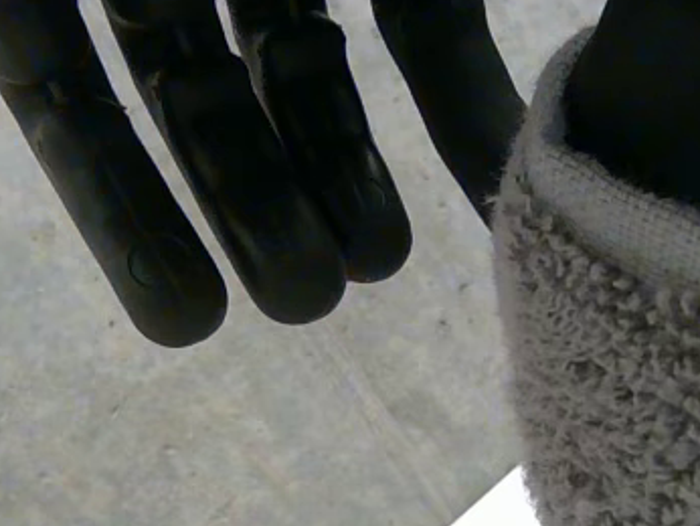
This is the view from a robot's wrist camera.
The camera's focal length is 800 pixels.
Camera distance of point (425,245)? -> 728 millimetres
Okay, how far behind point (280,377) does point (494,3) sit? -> 108 millimetres
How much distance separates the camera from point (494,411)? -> 730 millimetres
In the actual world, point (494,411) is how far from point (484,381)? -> 30 millimetres
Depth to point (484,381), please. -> 731 millimetres
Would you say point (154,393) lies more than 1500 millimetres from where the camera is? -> no
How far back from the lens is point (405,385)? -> 707 millimetres
